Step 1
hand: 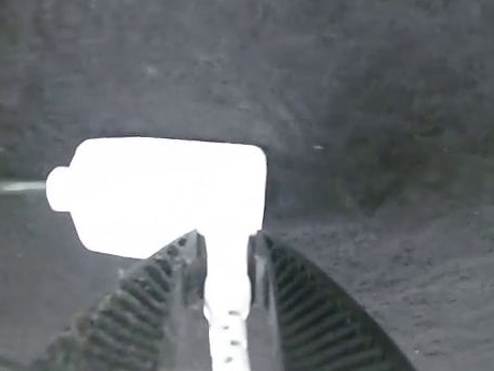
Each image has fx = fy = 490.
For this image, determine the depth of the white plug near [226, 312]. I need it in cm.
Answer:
11.7 cm.
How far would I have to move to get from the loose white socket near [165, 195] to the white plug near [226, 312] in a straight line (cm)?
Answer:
3.7 cm.
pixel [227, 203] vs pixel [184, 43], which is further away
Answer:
Pixel [227, 203].
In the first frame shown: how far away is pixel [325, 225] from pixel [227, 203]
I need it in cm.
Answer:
3.1 cm.
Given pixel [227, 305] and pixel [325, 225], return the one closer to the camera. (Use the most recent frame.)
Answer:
Pixel [227, 305].
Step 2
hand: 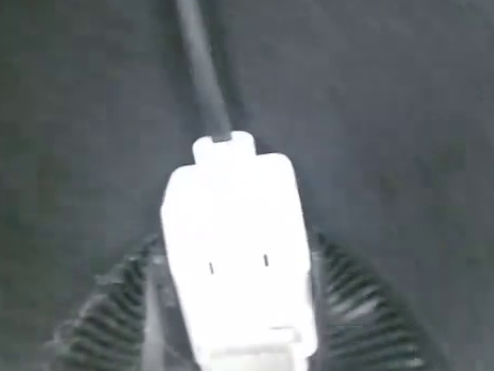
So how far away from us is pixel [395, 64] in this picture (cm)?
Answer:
10.9 cm.
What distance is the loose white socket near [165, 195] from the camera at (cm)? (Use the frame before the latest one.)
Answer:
13.4 cm.
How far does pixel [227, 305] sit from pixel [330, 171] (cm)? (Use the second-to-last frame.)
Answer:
4.3 cm.
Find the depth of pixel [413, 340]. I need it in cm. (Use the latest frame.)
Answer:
9.0 cm.
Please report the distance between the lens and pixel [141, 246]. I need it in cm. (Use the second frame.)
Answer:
12.2 cm.
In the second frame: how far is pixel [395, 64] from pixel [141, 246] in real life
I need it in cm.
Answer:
7.4 cm.
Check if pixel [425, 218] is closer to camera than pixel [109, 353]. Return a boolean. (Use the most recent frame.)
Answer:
False
